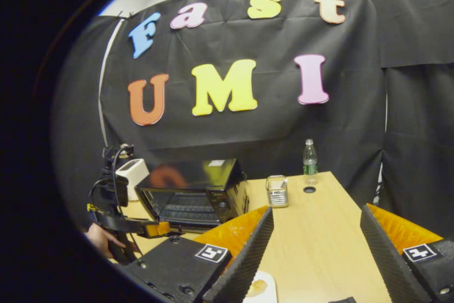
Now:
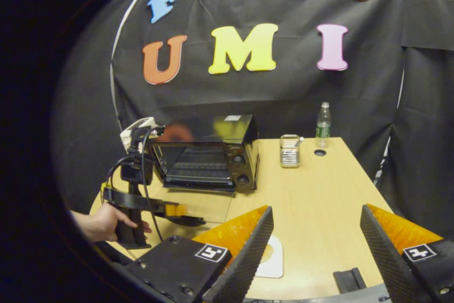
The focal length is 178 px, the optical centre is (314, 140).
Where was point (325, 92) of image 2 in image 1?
[309, 126]
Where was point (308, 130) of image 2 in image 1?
[296, 168]
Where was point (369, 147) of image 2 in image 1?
[360, 177]
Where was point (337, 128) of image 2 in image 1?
[326, 162]
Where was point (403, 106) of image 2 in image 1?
[391, 131]
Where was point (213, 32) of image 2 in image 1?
[193, 71]
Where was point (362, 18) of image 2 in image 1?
[339, 43]
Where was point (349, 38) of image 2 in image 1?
[328, 67]
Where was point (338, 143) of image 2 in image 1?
[328, 178]
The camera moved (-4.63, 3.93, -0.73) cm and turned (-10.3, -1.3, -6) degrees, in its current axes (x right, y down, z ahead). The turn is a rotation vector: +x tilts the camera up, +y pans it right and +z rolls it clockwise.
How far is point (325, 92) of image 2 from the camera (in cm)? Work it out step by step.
In image 1: (309, 126)
Lens distortion: too large to triangulate
Depth ≈ 94.2 cm
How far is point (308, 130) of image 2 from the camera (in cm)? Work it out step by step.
In image 1: (296, 168)
Lens distortion: small
Corrected for the turn = (296, 168) rotated by (10.3, 1.3, 6) degrees = (299, 134)
Disparity in x = 299 - 308 = -9 px, too small to triangulate
Depth ≈ 102.5 cm
